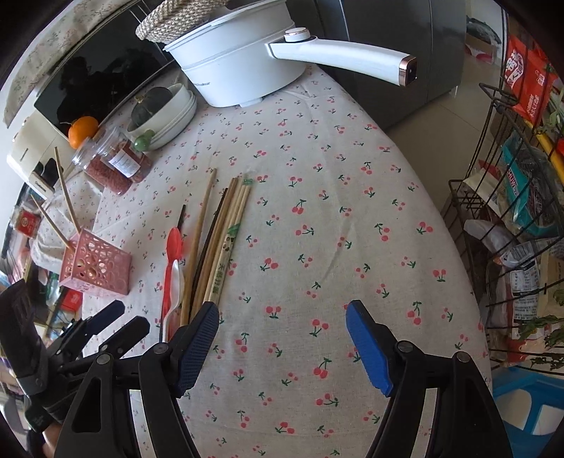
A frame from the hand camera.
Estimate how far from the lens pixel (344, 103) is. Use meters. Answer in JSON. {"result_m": 0.261}
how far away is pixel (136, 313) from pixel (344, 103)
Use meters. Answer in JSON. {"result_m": 0.419}
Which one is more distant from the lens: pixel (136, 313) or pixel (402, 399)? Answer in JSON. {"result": "pixel (136, 313)"}
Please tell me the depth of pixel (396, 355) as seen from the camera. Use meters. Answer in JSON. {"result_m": 0.070}
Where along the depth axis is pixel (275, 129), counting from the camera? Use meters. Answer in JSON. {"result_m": 0.277}
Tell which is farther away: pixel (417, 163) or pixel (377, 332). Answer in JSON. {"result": "pixel (417, 163)"}
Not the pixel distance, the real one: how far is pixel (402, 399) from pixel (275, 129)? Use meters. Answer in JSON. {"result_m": 0.319}
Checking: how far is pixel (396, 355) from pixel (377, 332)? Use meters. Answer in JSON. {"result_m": 0.016}
